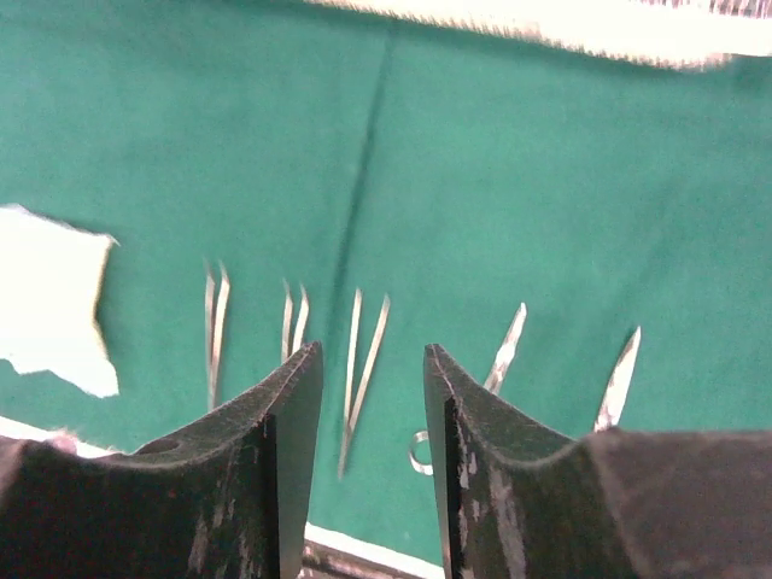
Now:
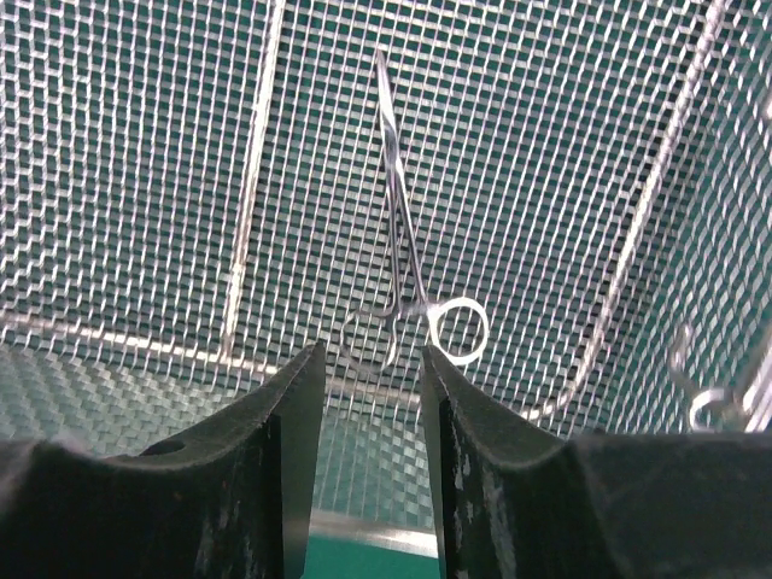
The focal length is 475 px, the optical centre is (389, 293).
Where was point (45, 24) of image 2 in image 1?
out of view
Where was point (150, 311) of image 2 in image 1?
out of view
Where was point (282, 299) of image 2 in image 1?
out of view
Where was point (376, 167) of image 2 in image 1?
out of view
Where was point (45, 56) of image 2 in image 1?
out of view
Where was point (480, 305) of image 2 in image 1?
out of view
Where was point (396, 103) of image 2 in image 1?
out of view
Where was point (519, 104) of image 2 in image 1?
out of view
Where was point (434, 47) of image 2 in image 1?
out of view
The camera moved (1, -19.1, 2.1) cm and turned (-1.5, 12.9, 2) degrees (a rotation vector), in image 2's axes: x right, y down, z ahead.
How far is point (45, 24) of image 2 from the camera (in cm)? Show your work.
Same point in image 1: out of view, so can't triangulate
Depth by eye ≈ 16.9 cm
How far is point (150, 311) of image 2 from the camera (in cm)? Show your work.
Same point in image 1: out of view, so can't triangulate
Depth by eye ≈ 20.1 cm
